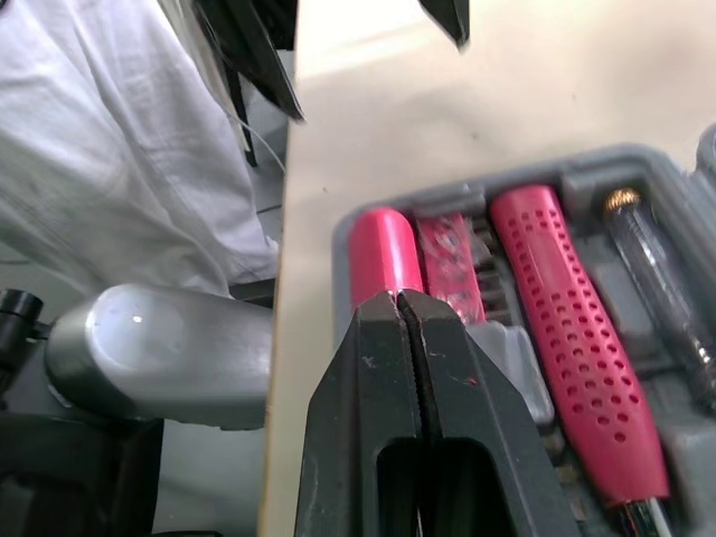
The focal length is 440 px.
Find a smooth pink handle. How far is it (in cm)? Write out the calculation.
Position in the image: (380, 252)
Edge pixels: (350, 261), (416, 250)
Apparent size = sqrt((416 - 350)^2 + (261 - 250)^2) = 67 px
Real size: about 2.3 cm
Depth = focal length * real size / apparent size = 440 * 2.3 / 67 = 15.1 cm
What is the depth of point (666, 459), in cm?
10.5
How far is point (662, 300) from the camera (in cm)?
12.6
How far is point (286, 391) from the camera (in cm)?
15.4
